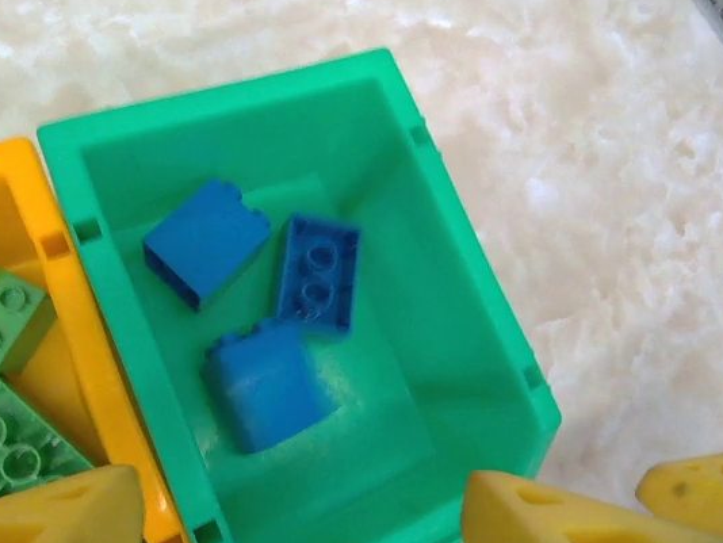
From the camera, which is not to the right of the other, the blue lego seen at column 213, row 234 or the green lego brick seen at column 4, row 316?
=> the green lego brick
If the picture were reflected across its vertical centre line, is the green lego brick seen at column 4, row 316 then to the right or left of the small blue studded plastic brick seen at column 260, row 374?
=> right
